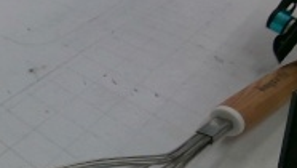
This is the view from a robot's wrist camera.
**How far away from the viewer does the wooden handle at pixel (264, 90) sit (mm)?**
~229mm

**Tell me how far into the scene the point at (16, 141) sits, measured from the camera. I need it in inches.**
~7.3in

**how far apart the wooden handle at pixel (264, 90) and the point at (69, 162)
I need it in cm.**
~12.6cm

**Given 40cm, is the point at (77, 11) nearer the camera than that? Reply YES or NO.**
YES

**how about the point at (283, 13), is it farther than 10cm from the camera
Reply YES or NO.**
YES

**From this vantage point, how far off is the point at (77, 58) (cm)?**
~25.9cm

